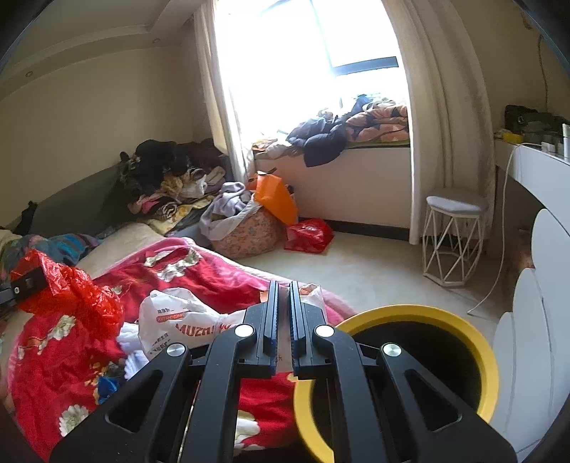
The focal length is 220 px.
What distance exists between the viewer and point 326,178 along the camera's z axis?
5.160ft

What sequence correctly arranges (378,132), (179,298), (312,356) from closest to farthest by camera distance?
(312,356), (179,298), (378,132)

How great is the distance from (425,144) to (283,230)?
120.2cm

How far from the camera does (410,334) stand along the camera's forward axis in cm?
27.7

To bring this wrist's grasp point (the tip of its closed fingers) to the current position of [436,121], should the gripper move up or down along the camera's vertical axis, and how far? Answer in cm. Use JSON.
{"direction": "up", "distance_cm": 62.4}

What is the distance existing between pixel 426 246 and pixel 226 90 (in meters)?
1.973

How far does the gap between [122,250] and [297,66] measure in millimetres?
2372

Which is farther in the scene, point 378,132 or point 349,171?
point 349,171

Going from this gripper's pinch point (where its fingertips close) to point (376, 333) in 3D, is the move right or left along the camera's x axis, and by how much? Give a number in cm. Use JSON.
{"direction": "right", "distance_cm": 14.0}

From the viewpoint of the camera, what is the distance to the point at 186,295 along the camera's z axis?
15.4 centimetres

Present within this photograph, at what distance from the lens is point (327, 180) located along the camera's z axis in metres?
1.571

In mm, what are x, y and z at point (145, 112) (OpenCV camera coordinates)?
(-1678, -1466, 1948)

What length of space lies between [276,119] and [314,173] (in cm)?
98.1

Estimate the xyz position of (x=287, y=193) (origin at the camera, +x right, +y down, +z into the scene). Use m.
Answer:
(0.027, -0.306, 1.649)

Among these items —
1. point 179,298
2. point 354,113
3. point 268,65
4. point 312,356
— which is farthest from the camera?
point 268,65

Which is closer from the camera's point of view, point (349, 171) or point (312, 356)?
point (312, 356)

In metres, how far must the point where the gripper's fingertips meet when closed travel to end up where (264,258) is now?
1.475

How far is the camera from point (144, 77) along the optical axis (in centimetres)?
178.9

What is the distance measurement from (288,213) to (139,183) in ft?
4.169

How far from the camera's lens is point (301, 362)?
0.066 metres

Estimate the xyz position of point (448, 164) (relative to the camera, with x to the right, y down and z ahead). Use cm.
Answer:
(90.2, -37.9, 90.5)

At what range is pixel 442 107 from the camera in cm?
77.6

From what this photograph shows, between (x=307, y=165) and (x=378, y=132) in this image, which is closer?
(x=378, y=132)

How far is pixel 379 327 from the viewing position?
0.292 metres

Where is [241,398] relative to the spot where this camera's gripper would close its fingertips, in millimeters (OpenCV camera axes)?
(-57, 182, 96)

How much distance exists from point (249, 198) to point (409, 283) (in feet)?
4.047

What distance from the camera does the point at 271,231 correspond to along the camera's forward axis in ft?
5.419
